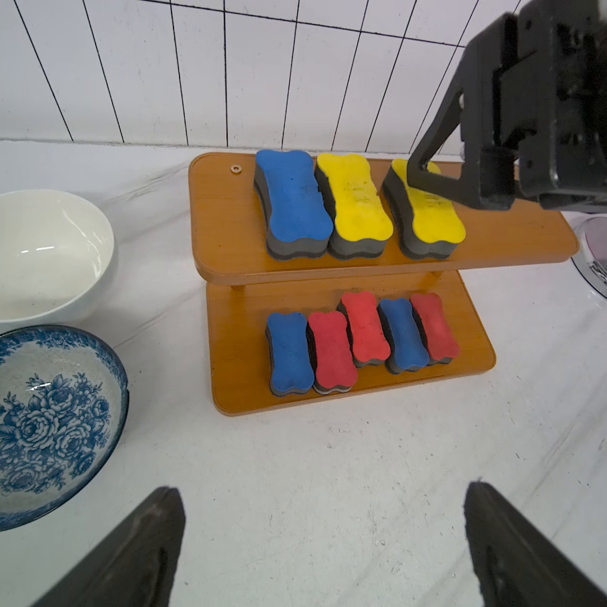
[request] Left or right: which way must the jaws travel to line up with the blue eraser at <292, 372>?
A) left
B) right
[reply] A)
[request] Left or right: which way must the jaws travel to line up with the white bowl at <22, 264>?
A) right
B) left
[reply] B)
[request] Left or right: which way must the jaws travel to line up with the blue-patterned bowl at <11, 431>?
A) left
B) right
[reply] A)
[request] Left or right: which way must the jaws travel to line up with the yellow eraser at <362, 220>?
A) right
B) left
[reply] A)
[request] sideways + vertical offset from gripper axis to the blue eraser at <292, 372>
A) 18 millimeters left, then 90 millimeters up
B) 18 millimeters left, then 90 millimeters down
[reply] B)
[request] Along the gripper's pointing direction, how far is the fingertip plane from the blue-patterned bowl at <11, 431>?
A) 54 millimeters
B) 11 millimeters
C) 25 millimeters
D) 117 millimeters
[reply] D)
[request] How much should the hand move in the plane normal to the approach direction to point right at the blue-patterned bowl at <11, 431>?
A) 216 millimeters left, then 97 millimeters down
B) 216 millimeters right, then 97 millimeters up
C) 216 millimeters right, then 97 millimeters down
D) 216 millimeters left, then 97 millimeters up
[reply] A)
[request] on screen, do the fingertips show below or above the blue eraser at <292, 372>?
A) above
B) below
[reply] B)
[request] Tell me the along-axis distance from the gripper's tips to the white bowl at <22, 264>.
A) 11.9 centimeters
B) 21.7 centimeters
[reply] B)
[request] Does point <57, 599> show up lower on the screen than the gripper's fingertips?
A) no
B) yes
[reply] B)
